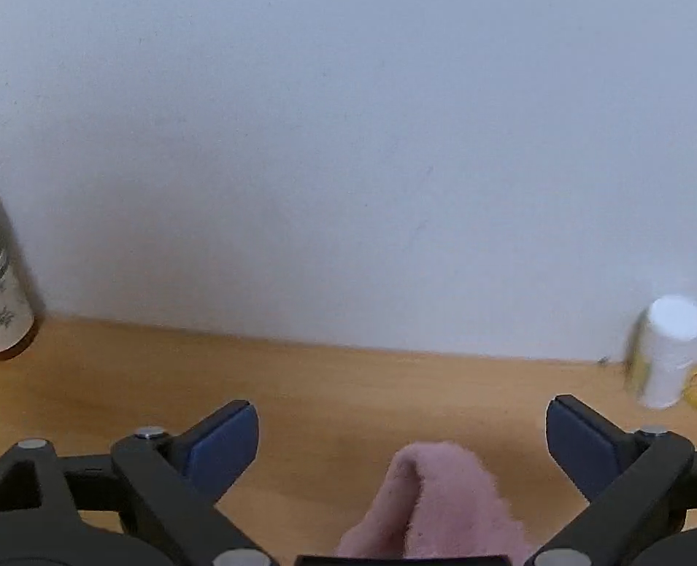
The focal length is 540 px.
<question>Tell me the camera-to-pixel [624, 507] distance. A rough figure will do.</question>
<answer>7 centimeters</answer>
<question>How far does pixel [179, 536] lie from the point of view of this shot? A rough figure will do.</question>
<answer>6 centimeters</answer>
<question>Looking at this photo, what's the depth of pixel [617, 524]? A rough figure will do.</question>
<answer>6 centimeters</answer>
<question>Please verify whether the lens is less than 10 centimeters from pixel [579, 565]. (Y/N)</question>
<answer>Y</answer>
